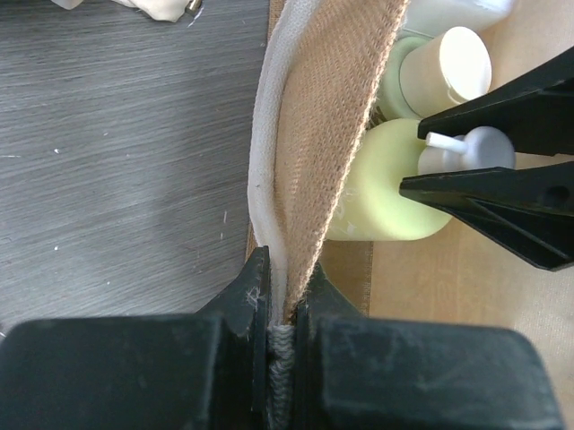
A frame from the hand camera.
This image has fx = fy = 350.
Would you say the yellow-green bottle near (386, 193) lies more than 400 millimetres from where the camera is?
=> No
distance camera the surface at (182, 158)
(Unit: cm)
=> 29.8 centimetres
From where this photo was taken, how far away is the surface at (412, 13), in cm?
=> 22.1 centimetres
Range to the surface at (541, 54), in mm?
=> 209 millimetres
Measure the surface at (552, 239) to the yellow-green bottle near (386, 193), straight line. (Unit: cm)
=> 7.7 centimetres
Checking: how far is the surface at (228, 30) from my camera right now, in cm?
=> 31.0 centimetres
